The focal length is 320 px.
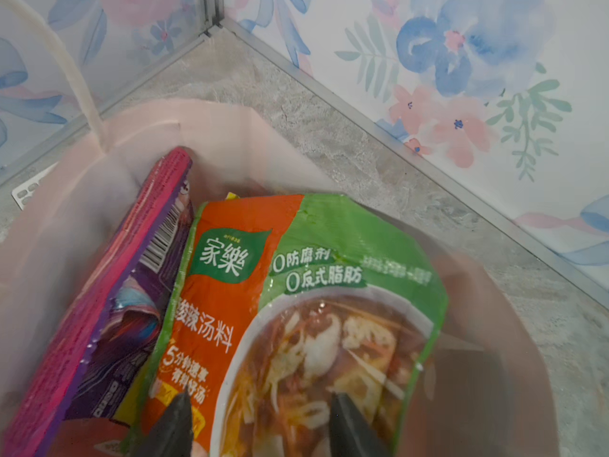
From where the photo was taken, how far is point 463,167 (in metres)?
0.493

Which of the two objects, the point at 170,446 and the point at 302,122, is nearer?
the point at 170,446

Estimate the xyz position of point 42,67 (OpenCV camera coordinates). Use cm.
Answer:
(-35.8, -20.8, 39.3)

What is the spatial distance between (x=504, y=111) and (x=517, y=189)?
107 millimetres

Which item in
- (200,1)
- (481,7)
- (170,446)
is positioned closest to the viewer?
(170,446)

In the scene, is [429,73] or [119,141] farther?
[429,73]

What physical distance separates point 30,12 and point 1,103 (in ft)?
0.384

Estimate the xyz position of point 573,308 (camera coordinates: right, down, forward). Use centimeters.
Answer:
(32.8, 9.3, 44.6)

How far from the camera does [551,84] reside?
0.372 metres

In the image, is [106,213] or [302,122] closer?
[106,213]

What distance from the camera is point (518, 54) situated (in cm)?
37.1

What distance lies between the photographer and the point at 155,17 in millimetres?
499

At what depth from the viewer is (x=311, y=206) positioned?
0.448ft

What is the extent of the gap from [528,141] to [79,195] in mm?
473

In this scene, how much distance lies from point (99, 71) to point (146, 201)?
471 mm

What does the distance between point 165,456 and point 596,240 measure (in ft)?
1.802

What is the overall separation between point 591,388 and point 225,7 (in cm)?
73.3

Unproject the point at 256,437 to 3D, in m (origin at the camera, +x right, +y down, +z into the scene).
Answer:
(-0.018, 0.071, 0.114)

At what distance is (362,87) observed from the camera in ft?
1.653

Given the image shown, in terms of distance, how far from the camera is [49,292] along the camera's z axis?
4.79 inches

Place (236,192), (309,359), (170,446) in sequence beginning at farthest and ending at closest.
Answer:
(236,192) > (309,359) > (170,446)

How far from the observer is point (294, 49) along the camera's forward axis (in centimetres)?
53.6

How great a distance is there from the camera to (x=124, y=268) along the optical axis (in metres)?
0.127
